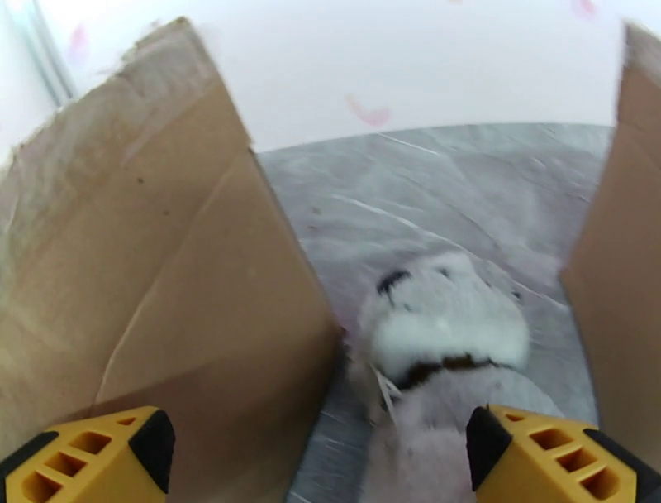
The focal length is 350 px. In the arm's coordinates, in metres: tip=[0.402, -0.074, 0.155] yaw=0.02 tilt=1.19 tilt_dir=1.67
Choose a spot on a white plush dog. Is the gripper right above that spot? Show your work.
White plush dog: at (453, 350)
Where the gripper would land: (369, 471)
Error right in the image ≈ 0.052 m
Error up in the image ≈ 0.049 m
Image right, in the arm's axes = (cos(yaw), sin(yaw)) = (cos(0.02), sin(0.02)) = (1.000, 0.020)
Image up, in the arm's axes = (-sin(yaw), cos(yaw)) = (-0.020, 1.000)
Move = error right × image right + error up × image up = 0.052 × (1.000, 0.020) + 0.049 × (-0.020, 1.000) = (0.051, 0.050) m
Target = tip + move = (0.402, -0.074) + (0.051, 0.050) = (0.453, -0.024) m
Distance to move = √(0.051² + 0.050²) = 0.071 m
Lined up (within 0.02 m)? 0.071 ≥ 0.02, so no
